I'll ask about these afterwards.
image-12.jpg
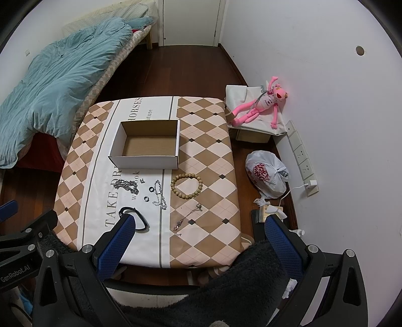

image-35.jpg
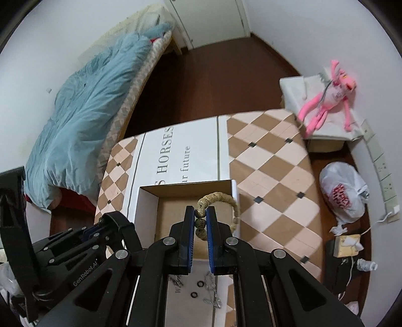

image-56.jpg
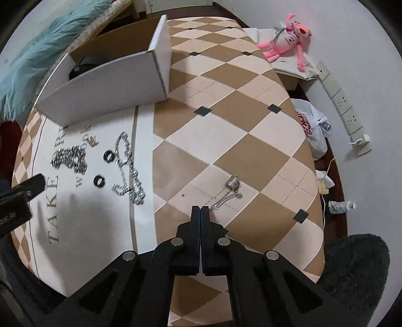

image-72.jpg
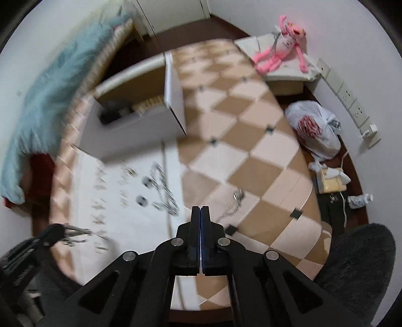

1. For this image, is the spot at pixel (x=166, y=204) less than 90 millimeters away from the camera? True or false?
false
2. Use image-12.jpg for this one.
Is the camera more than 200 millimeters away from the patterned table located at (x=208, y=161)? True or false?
true
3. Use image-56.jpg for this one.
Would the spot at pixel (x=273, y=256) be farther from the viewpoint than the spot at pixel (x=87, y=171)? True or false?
false
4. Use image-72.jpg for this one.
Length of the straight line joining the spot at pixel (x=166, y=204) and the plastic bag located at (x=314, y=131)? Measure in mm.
around 568 millimeters
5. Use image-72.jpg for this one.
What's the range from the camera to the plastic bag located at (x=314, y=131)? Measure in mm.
around 449 millimeters
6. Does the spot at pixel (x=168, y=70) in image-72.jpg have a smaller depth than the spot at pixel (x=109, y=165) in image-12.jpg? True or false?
true
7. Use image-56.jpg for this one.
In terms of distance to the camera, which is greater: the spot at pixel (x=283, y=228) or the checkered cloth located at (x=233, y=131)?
the checkered cloth located at (x=233, y=131)
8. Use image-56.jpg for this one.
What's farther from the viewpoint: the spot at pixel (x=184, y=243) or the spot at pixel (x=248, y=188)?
the spot at pixel (x=248, y=188)
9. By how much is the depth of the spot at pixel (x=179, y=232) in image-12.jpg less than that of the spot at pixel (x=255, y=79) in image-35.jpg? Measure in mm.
707 millimeters
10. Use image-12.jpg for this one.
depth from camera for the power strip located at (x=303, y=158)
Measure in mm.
around 700 millimeters
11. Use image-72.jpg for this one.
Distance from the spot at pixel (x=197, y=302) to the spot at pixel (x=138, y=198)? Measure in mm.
around 172 millimeters
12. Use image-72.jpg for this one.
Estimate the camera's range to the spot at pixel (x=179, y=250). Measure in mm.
around 72 millimeters
